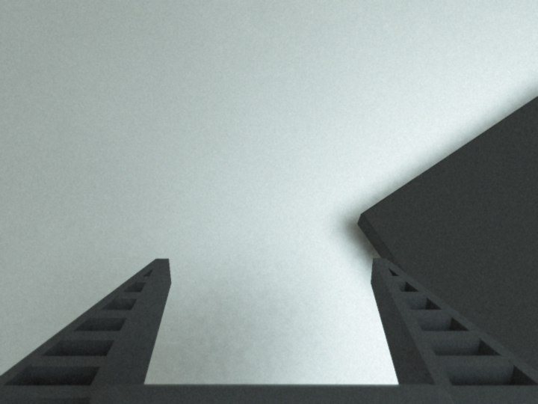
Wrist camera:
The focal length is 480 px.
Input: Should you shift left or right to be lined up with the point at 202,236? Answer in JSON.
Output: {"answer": "left"}
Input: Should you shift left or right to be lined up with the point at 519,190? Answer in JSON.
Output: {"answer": "right"}
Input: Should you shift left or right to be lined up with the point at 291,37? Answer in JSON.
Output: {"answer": "right"}
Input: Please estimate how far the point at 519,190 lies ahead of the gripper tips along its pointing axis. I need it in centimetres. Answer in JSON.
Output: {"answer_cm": 6.2}
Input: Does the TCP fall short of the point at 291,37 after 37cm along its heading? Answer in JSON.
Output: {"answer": false}
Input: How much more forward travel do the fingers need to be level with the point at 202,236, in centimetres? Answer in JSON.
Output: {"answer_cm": 9.1}
